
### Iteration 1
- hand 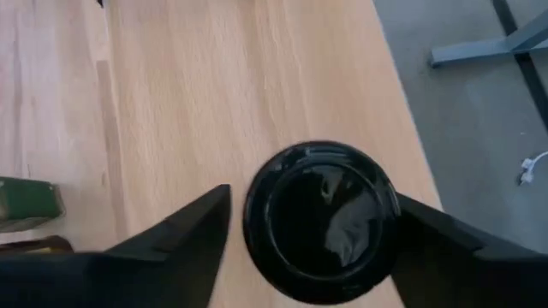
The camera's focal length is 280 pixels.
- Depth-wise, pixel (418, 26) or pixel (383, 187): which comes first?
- Pixel (383, 187).

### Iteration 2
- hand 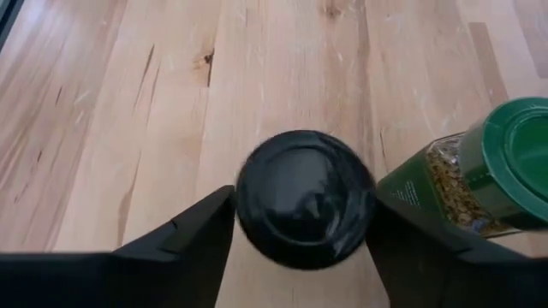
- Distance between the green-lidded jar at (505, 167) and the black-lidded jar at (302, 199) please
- 66 millimeters.
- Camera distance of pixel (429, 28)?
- 239 millimeters.

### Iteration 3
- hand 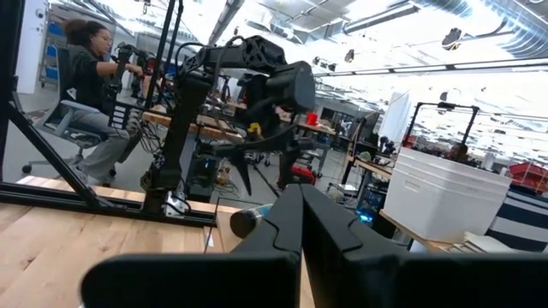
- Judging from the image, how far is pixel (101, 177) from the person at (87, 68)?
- 977 millimeters.

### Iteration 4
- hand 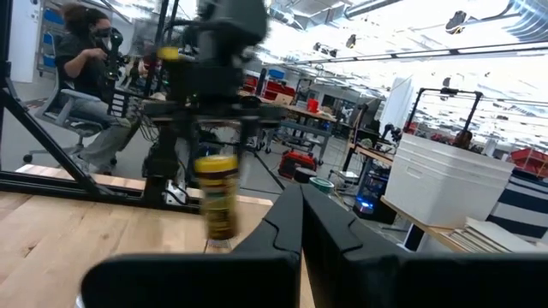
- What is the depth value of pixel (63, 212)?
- 622 millimeters.
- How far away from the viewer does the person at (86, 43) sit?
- 2210 millimeters.
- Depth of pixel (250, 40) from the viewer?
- 331 millimeters.
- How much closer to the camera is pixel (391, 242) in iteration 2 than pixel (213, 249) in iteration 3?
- 605 millimeters.
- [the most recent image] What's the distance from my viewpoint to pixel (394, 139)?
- 3639 millimeters.
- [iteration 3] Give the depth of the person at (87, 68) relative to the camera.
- 2185 millimeters.
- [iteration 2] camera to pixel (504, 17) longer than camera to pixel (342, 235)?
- Yep.
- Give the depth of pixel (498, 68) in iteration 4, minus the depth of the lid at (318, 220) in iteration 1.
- 4119 millimeters.
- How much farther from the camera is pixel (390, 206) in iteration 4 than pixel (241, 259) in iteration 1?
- 1119 millimeters.
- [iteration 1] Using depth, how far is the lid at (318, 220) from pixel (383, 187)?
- 18 millimeters.
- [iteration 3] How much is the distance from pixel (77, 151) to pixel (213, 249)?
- 2465 millimeters.
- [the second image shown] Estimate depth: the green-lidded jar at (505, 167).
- 87 millimeters.
